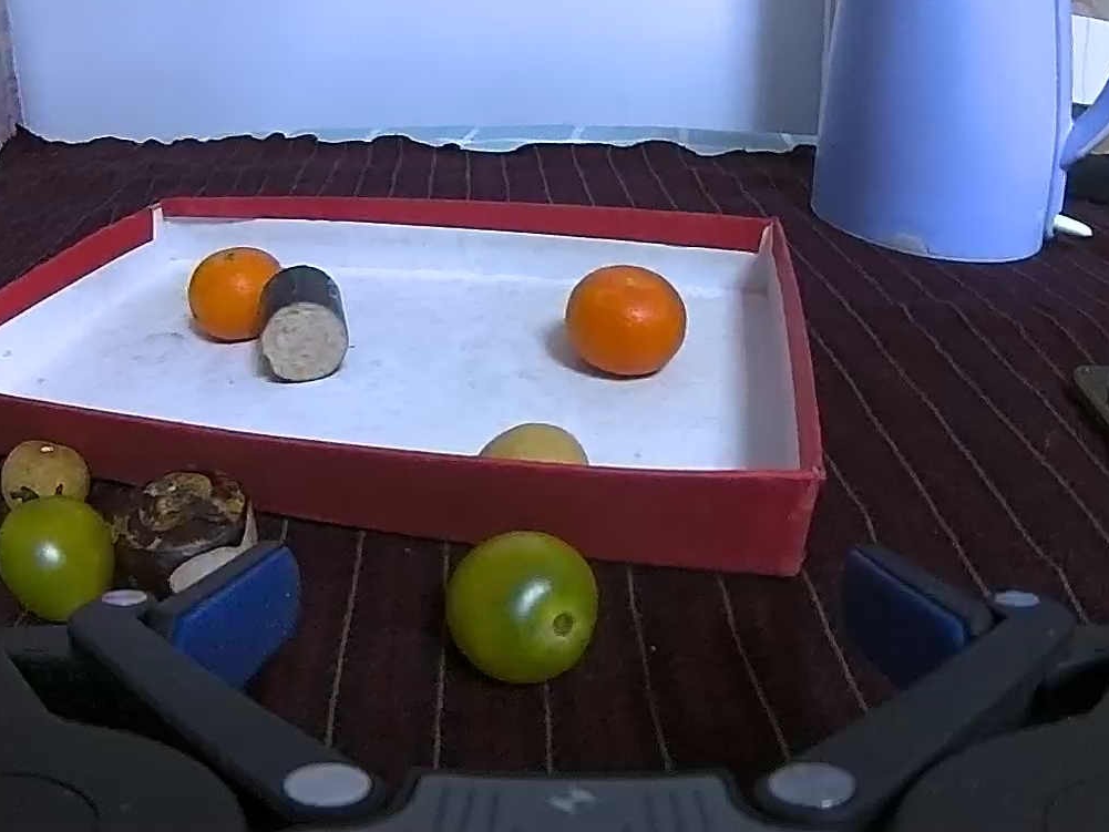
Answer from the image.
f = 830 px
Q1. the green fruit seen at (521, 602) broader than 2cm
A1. Yep.

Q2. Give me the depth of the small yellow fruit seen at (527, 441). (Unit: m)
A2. About 0.219m.

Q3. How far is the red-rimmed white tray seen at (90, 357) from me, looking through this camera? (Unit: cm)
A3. The red-rimmed white tray seen at (90, 357) sits about 31.5cm away.

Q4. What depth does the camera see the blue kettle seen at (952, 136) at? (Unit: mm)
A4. Estimated at 400mm.

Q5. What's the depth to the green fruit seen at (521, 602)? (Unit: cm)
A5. Looks like 16.7cm.

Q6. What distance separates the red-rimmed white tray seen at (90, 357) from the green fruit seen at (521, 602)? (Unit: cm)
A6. ~25.2cm

